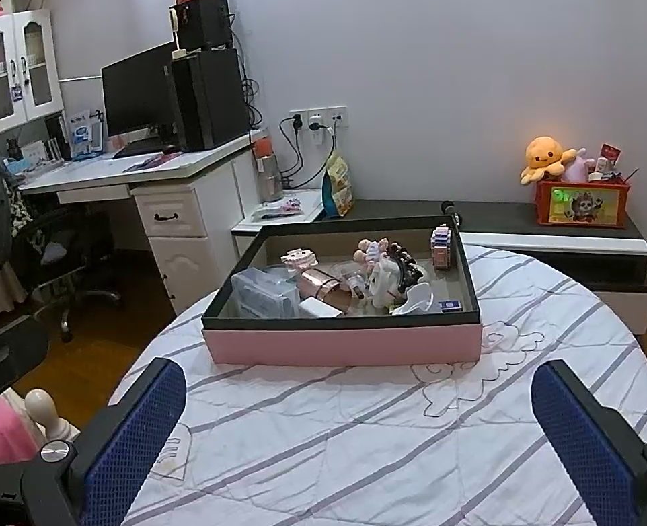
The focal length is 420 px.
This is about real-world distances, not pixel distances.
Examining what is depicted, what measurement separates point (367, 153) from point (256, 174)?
1.501ft

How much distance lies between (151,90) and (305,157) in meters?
0.769

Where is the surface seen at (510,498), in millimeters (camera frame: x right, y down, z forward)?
(129, 171, 240)

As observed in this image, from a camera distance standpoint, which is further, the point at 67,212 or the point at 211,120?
the point at 67,212

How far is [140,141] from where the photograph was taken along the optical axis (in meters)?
1.855

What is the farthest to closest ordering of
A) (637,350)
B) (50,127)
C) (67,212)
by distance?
(50,127) → (67,212) → (637,350)

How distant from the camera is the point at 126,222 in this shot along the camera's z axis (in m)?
2.315

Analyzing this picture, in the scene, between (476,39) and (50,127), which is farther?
(50,127)

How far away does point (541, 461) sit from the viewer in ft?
0.852

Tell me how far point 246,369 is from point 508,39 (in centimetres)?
137.8

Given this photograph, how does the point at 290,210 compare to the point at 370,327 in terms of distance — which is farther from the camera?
the point at 290,210

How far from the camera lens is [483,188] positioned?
58.39 inches

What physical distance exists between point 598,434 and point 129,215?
253.3 cm

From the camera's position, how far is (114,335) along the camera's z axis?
175.9 cm

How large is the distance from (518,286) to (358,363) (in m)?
0.225

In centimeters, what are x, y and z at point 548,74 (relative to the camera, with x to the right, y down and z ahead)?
(78.3, -66.0, 119.6)

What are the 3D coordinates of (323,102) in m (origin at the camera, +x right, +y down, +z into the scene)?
(-0.005, -0.631, 1.555)

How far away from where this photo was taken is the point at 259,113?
5.490 feet

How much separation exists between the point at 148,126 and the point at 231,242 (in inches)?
28.85

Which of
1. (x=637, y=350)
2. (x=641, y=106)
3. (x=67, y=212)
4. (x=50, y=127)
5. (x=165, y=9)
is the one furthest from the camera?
(x=50, y=127)

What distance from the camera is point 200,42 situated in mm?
1320

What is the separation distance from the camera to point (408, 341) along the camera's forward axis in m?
0.380

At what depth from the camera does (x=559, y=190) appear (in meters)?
1.188
